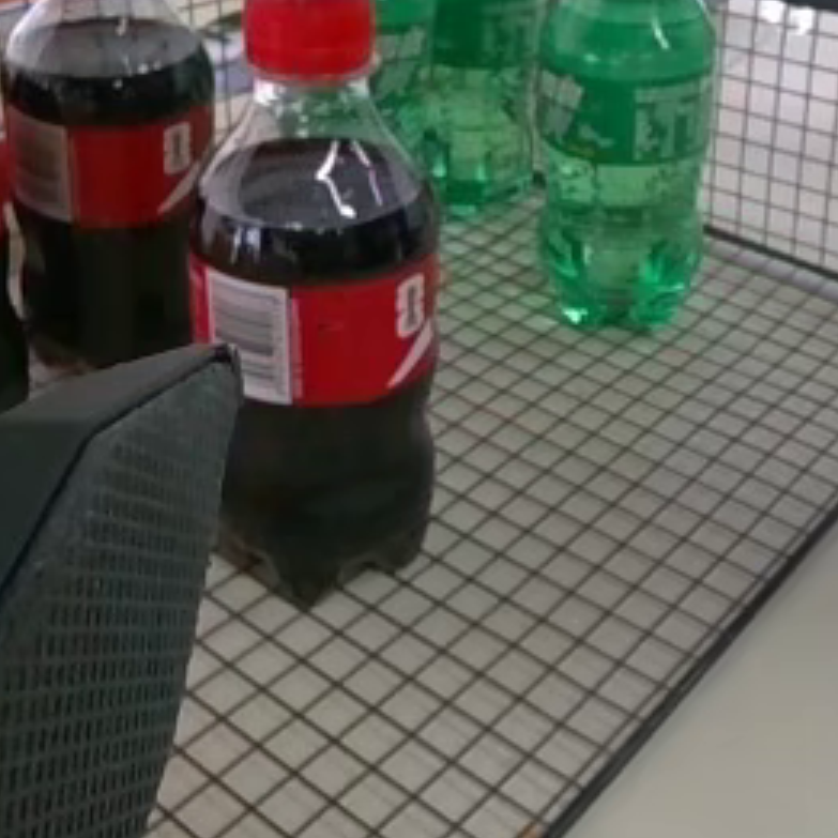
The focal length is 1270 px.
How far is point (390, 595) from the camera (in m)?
0.325
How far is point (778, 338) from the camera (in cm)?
44.7
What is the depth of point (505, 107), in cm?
48.6
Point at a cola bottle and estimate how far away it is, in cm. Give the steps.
Location: (316, 207)
Opposite edges: (194, 293), (435, 293)
Span in pixels = 435 - 194 = 241 px
Actual span ≈ 5.5 cm
Distance from the camera = focal length × actual span / span in pixels = 1270 × 5.5 / 241 = 29.0 cm
